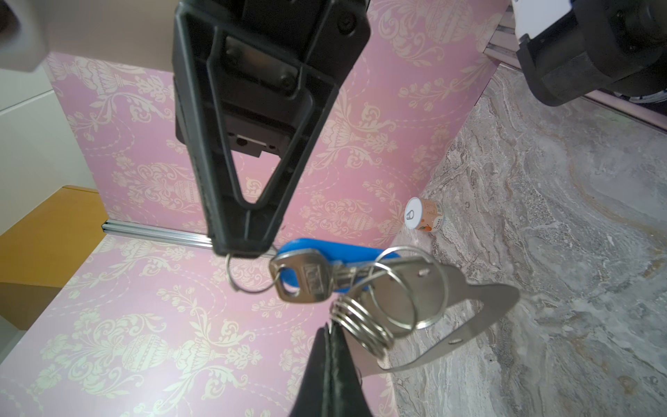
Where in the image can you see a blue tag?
[325,253]

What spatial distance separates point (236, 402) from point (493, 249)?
2.163ft

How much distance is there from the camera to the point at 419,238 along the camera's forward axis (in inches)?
25.01

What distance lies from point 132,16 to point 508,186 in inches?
19.51

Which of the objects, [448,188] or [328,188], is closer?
[448,188]

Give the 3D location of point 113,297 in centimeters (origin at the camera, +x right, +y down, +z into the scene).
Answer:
(-60.9, 24.3, 65.5)

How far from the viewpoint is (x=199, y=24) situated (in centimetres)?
8.2

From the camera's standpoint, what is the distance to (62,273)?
4.458 ft

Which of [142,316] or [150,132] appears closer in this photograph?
[150,132]

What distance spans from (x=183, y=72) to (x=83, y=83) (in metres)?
0.711

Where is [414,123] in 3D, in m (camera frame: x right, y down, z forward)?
(0.216, -0.196, 0.604)

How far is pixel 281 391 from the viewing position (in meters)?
0.609

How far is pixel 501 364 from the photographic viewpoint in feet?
1.203

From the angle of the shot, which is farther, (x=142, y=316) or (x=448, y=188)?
(x=142, y=316)

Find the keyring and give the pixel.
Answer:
[479,307]

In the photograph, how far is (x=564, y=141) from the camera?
32.8 cm

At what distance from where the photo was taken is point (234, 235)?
0.238 ft

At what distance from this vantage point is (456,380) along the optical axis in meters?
0.447

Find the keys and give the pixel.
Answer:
(306,278)

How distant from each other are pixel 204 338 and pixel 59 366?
11.61 inches
